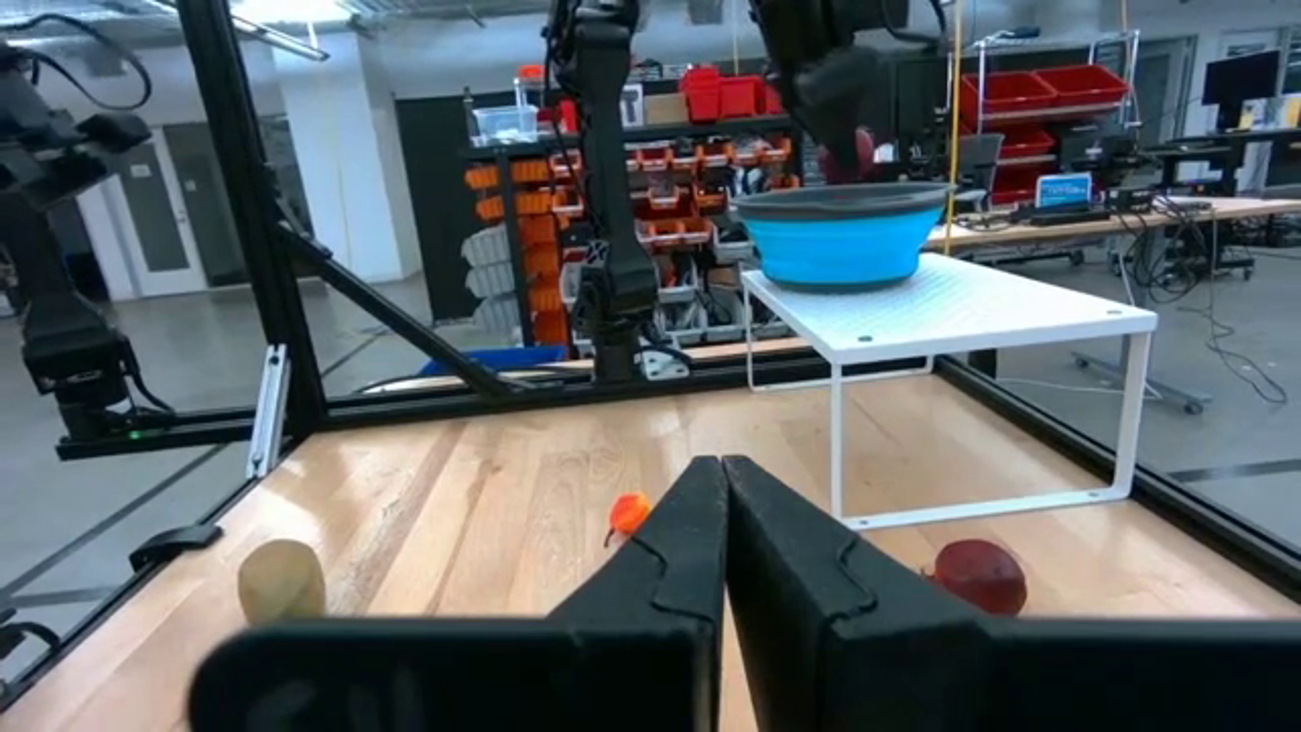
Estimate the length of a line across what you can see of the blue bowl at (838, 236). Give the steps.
Physical size ≈ 14.7 cm
Edges: (751, 234), (927, 234)
Size in the image = 927 - 751 = 176 px
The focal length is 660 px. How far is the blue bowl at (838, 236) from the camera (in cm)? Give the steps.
Distance from the camera = focal length · physical size / size in the image = 660 · 14.7 / 176 = 55.1 cm
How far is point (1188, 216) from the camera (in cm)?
226.0
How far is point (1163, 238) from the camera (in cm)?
257.9
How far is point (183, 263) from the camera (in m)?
4.847
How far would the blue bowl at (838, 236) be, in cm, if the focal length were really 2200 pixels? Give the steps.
Distance from the camera = focal length · physical size / size in the image = 2200 · 14.7 / 176 = 183.8 cm
